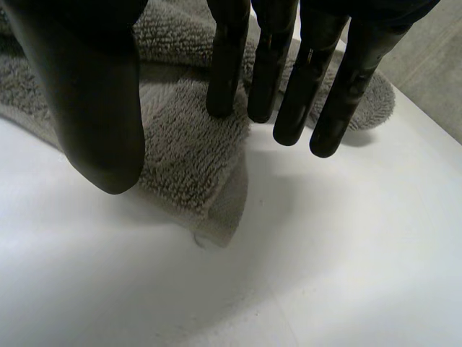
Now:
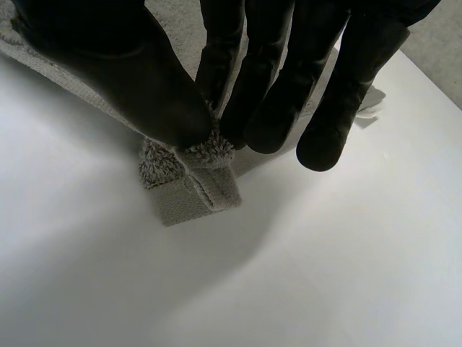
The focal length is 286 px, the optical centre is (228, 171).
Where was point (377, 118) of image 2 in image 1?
out of view
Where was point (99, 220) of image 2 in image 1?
out of view
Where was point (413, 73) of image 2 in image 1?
out of view
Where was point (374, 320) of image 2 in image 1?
out of view
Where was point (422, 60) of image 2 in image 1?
out of view
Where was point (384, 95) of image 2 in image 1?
out of view
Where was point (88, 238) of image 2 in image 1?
out of view
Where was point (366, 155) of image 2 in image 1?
out of view
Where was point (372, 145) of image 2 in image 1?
out of view
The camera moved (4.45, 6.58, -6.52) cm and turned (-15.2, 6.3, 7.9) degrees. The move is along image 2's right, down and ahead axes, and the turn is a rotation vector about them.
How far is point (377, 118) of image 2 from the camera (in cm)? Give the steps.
In image 1: out of view, so can't triangulate
Estimated depth ≈ 31.8 cm
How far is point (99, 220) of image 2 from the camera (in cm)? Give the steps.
In image 1: out of view, so can't triangulate
Estimated depth ≈ 13.2 cm
